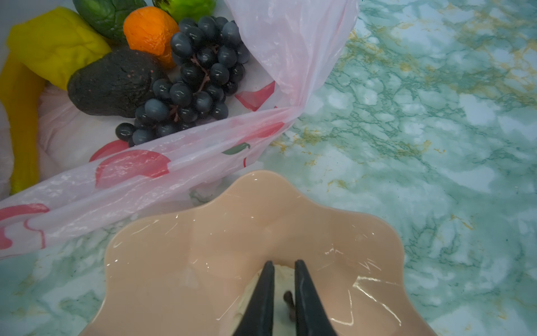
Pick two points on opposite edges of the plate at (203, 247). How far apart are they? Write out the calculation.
Real size ≈ 19.6 cm
Edge pixels: (105, 253), (404, 253)
Apparent size = 404 - 105 = 299 px
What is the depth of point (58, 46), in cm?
16.7
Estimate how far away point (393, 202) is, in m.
0.207
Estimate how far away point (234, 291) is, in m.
0.166
